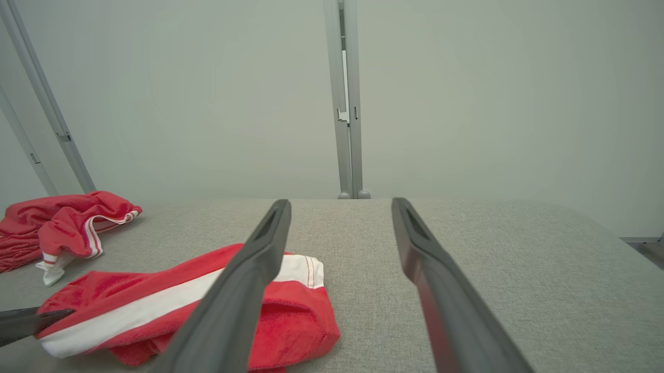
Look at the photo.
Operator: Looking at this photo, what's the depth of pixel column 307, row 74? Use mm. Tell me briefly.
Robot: The range from the camera to pixel column 307, row 74 is 634 millimetres.
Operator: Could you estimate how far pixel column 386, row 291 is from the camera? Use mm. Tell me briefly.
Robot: Pixel column 386, row 291 lies at roughly 260 millimetres from the camera.
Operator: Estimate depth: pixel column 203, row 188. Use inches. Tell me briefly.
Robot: The distance between the lens and pixel column 203, row 188 is 31.4 inches.
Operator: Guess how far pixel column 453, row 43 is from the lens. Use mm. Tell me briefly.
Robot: The camera sees pixel column 453, row 43 at a depth of 575 millimetres.
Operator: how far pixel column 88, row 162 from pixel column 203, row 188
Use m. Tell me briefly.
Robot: Pixel column 203, row 188 lies at a distance from pixel column 88, row 162 of about 0.406 metres.
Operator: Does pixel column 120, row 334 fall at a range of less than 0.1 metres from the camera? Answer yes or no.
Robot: no
